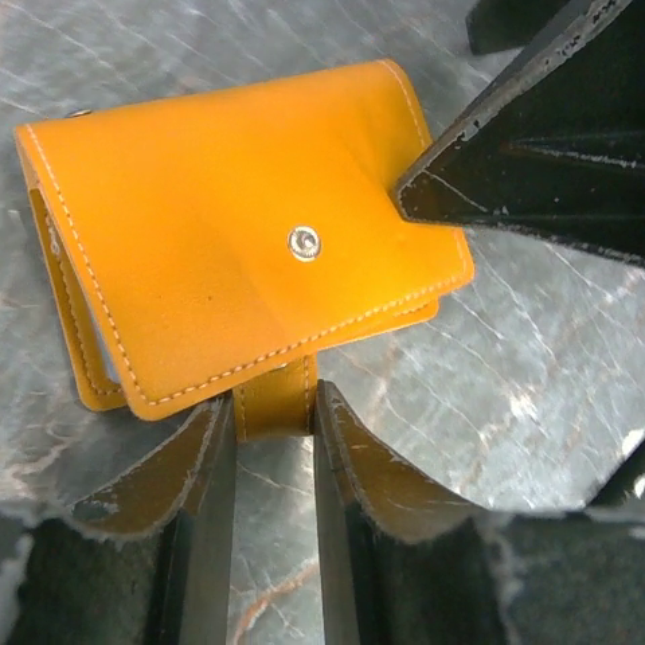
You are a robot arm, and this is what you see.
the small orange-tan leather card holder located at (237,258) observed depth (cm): 13.3
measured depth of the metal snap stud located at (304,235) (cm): 14.1
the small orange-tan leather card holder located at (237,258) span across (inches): 3.9
